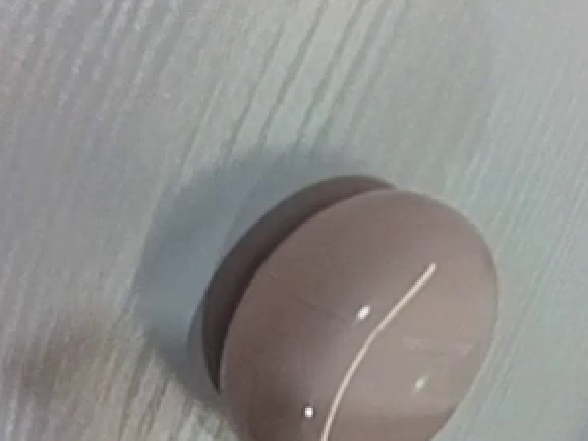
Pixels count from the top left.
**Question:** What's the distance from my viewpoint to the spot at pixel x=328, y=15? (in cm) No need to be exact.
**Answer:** Roughly 9 cm.

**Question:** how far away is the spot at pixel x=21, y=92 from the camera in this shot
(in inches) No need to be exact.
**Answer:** The depth is 3 in.

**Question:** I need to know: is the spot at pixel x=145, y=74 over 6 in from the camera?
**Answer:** no

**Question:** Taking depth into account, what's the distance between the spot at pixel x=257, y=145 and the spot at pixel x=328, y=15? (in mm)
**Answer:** That's roughly 20 mm.

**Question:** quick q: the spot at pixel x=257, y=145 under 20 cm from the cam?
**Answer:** yes

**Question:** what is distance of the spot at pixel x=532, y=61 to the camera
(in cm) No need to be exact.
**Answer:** Its depth is about 12 cm.

